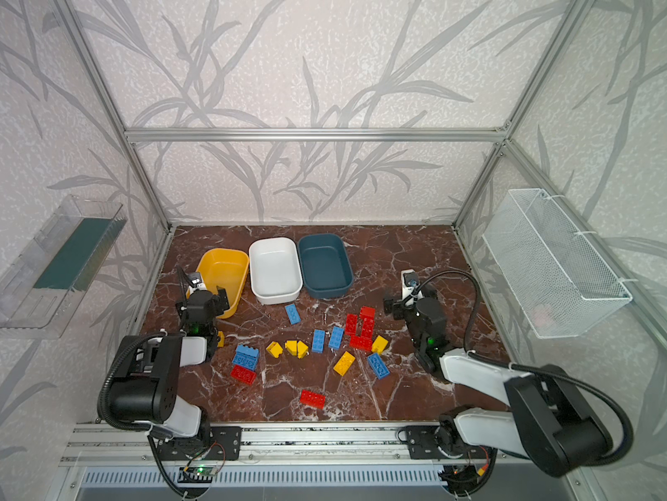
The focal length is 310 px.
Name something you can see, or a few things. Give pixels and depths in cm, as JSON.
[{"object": "red lego", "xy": [307, 398], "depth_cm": 80.5}, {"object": "red lego", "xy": [245, 375], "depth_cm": 83.8}, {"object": "yellow long lego", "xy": [346, 360], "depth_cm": 87.0}, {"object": "red lego cluster", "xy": [363, 341], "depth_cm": 90.2}, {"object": "yellow sloped lego pair", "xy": [296, 348], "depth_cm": 87.7}, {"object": "blue lego", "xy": [319, 335], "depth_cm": 91.2}]
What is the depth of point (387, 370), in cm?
84.6
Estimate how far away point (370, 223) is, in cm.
127.2
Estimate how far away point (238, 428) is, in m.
0.774
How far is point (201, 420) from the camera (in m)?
0.658
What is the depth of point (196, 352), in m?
0.643
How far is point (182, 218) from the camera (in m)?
1.253
